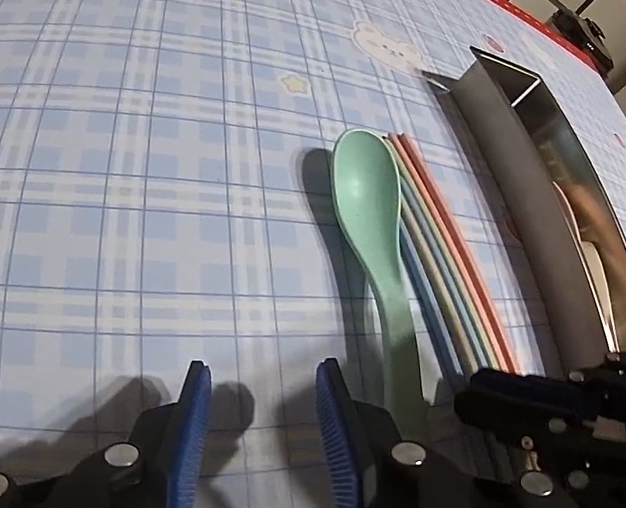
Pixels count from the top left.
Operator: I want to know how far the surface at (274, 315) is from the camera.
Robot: 6.6 inches
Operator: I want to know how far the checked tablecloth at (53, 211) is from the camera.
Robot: 5.7 inches
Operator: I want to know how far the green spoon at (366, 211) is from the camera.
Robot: 7.9 inches
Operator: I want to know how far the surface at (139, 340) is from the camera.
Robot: 5.5 inches
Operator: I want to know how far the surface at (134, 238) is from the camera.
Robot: 6.1 inches
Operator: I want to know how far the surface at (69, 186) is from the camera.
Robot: 6.0 inches
